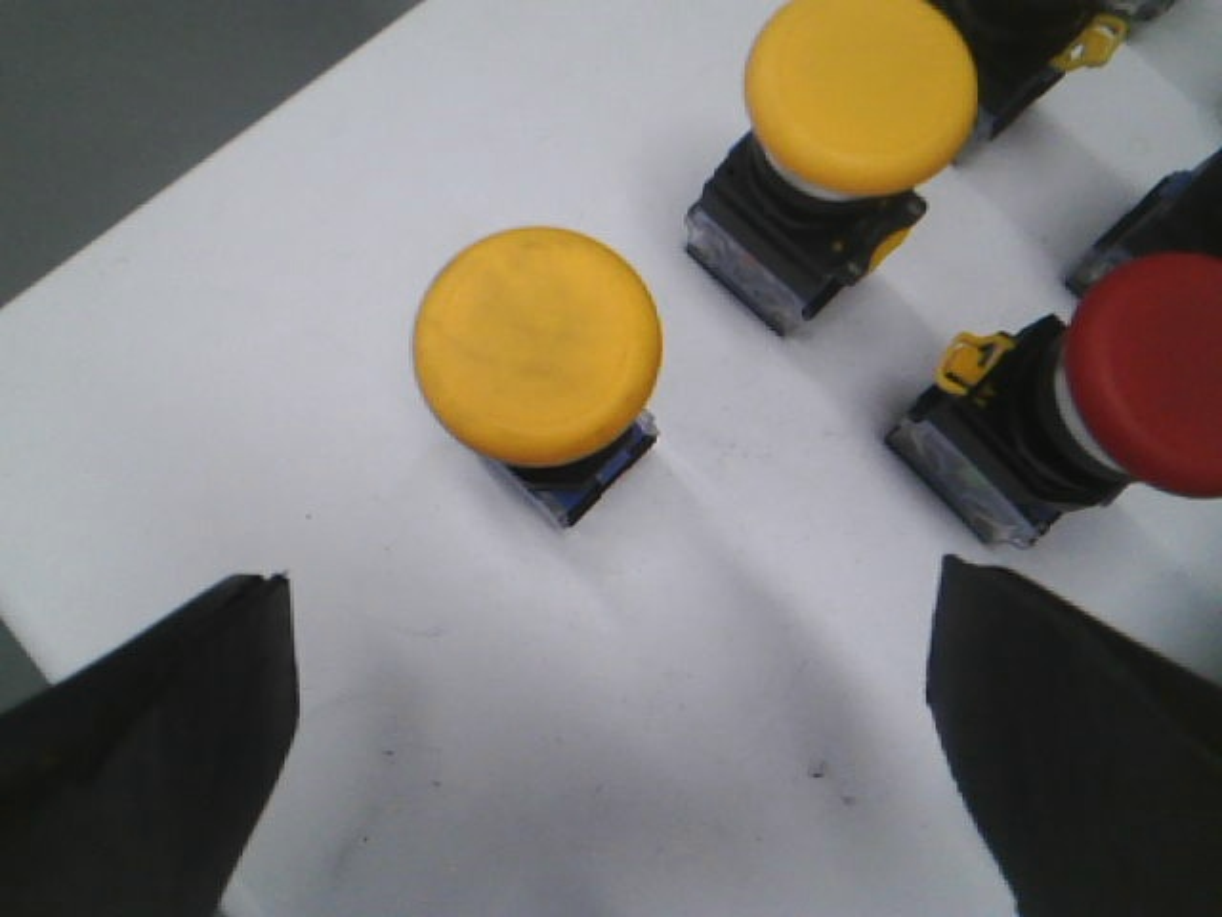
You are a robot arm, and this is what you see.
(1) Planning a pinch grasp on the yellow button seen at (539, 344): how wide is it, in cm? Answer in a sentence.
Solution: A gripper closing on the yellow button seen at (539, 344) needs an opening of about 3.7 centimetres.
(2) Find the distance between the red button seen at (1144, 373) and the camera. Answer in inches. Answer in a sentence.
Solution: From the viewpoint of this photo, the red button seen at (1144, 373) is 5.5 inches away.
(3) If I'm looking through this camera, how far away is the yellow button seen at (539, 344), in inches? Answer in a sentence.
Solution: In this image, the depth of the yellow button seen at (539, 344) is roughly 5.5 inches.
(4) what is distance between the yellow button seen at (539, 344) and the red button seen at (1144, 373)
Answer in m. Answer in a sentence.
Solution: The direct distance between the yellow button seen at (539, 344) and the red button seen at (1144, 373) works out to 0.090 metres.
